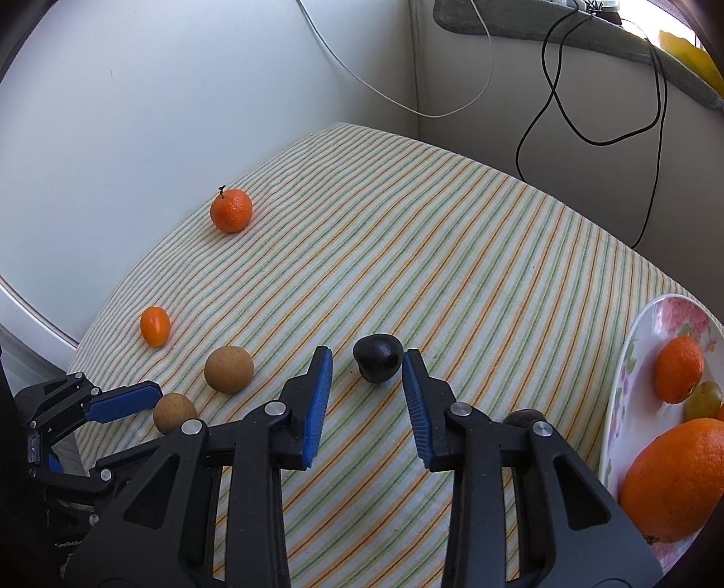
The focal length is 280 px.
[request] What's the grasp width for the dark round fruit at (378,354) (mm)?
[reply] approximately 22 millimetres
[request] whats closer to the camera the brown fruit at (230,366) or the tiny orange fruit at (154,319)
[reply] the brown fruit
